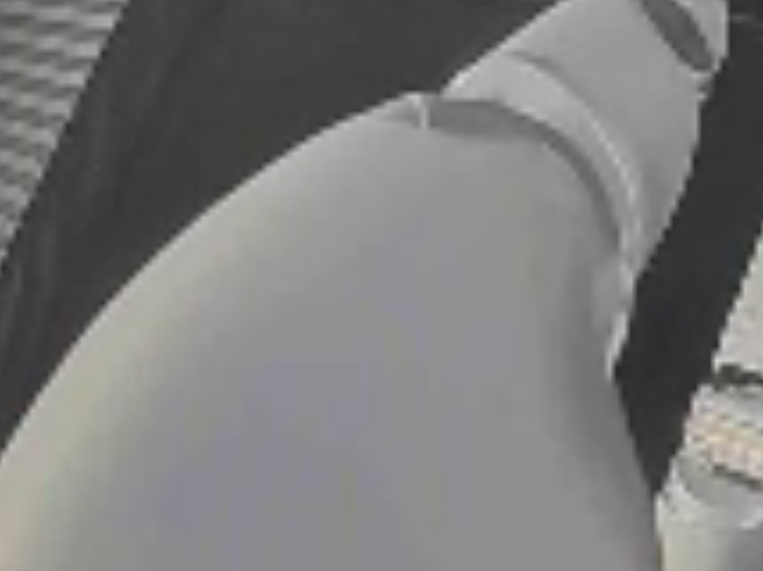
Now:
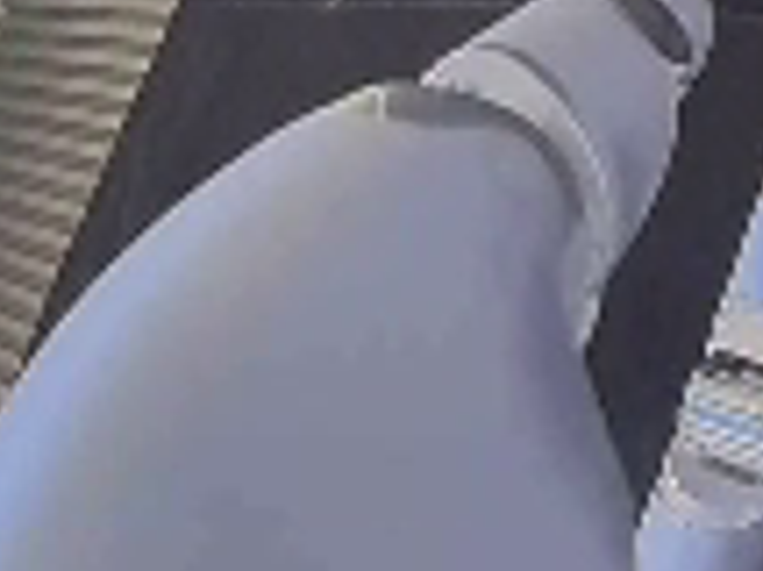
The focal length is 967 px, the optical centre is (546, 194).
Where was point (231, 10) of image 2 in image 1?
out of view
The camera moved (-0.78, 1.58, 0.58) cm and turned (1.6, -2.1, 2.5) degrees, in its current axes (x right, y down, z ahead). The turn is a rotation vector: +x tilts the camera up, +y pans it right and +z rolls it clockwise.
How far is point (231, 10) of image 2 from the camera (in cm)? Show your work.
Same point in image 1: out of view, so can't triangulate
Depth ≈ 113.8 cm
